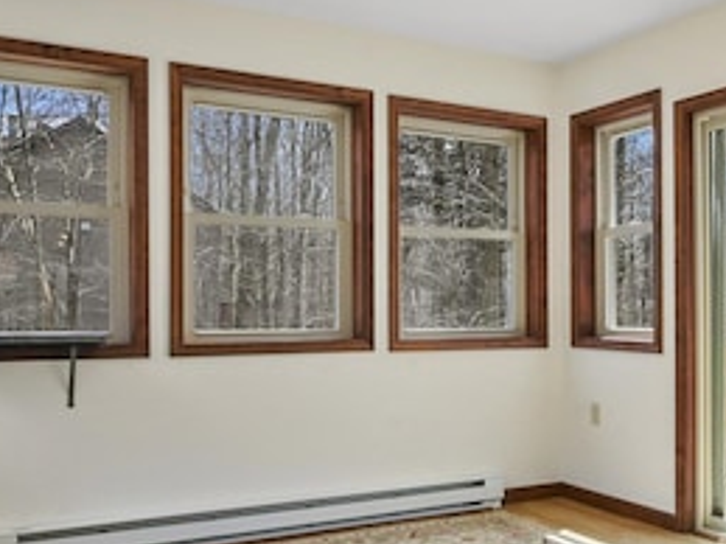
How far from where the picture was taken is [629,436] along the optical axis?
4.27m

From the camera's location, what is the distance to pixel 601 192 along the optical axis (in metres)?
4.70

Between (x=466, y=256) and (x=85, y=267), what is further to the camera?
(x=466, y=256)

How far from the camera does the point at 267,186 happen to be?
13.9ft

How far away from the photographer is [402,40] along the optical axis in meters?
4.47

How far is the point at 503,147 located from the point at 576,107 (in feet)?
1.50

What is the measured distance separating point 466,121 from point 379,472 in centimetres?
191

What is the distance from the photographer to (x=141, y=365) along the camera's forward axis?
3.81m

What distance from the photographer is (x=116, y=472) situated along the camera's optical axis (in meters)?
3.74

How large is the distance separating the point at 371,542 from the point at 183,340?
4.04ft

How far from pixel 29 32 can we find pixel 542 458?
3260 mm

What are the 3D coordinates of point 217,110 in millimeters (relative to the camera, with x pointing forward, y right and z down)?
(4170, -669, -754)

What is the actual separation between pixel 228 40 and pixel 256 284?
113 centimetres

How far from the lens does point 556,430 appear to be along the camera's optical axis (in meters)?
4.78

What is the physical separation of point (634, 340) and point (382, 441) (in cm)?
139

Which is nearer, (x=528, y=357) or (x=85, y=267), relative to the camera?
(x=85, y=267)

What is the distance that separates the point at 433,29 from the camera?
4.33 meters

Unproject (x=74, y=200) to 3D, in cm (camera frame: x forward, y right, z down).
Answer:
(384, -122, -30)

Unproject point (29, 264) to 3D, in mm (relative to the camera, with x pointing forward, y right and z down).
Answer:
(3753, -1377, -24)

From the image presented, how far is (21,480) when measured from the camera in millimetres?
3588
